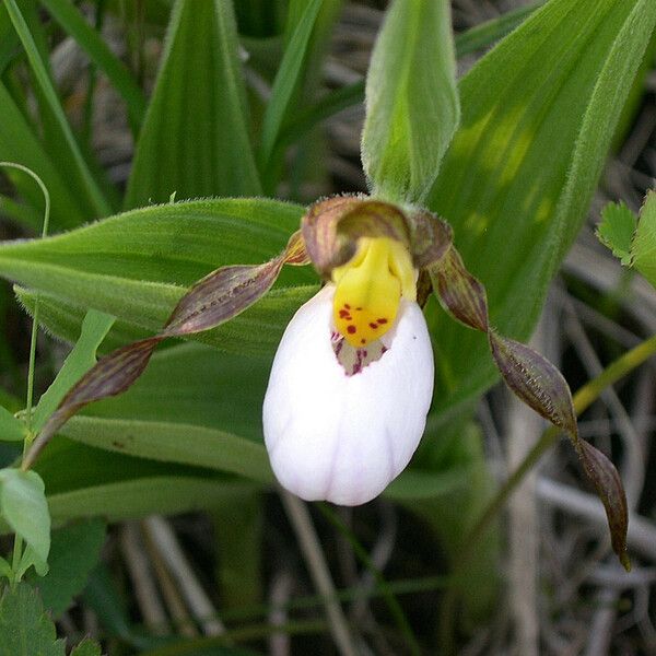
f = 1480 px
Estimate the physical length of the brown lateral petal @ (530, 383) from the picture. [inches]
From one end to the other, the brown lateral petal @ (530, 383) is roughly 1.7 in.
What's the distance from my viewpoint to the serrated green leaflet @ (70, 563)? [inches]
Looking through the camera, the serrated green leaflet @ (70, 563) is about 7.4 in away.
What's the distance from my viewpoint to the yellow staminode? [inches]
Seen from the camera, the yellow staminode lies at a depth of 6.6 in.
How far does the lady's slipper orchid flower @ (355, 353) lie from the point of view of this shot? [inches]
The distance from the camera to the lady's slipper orchid flower @ (355, 353) is 6.4 in.
distance camera the brown lateral petal @ (530, 383)
[inches]
Seen from the camera, the brown lateral petal @ (530, 383) lies at a depth of 6.7 in.
Give me the width of the brown lateral petal @ (530, 383), please. [inches]
The true width of the brown lateral petal @ (530, 383) is 0.2 in.
